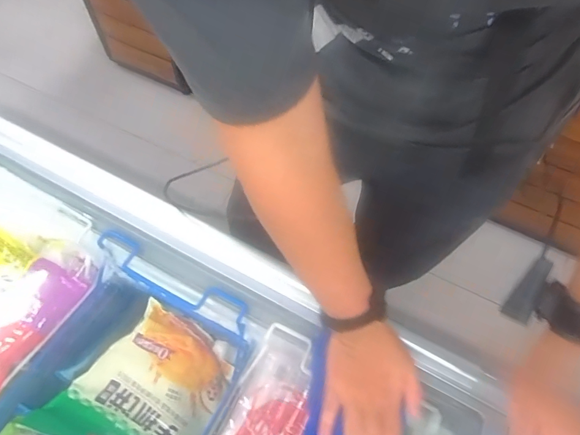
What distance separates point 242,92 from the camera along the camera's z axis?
25.8 cm

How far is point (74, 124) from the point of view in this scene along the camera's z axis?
2.001 m

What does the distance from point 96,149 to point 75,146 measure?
0.093 m

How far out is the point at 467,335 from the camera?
0.700 m

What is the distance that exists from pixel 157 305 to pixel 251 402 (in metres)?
0.260

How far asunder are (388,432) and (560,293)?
222 millimetres

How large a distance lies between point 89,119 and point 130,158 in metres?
0.261

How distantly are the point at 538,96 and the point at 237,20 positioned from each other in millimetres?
345

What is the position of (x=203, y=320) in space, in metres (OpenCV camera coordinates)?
(-0.146, 0.175, 0.658)

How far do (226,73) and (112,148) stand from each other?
2.080 meters

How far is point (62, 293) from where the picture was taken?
0.612m

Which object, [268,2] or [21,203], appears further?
[21,203]

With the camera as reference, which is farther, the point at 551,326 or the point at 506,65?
the point at 551,326

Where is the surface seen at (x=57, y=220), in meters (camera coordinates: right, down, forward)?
(-0.397, 0.006, 0.675)

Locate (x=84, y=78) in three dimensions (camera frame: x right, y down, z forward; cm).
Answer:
(-103.4, -69.8, 202.7)

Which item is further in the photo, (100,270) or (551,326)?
(100,270)

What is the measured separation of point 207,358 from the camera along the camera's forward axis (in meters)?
0.675

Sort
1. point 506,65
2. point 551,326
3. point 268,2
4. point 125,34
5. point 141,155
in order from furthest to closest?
point 141,155
point 125,34
point 551,326
point 506,65
point 268,2

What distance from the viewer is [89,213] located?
0.599m

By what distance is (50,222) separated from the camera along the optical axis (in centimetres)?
67.2

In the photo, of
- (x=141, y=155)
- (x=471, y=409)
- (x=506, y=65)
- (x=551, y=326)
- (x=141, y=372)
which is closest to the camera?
(x=506, y=65)

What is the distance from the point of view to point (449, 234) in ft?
2.286

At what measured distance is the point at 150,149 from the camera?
217.4 cm
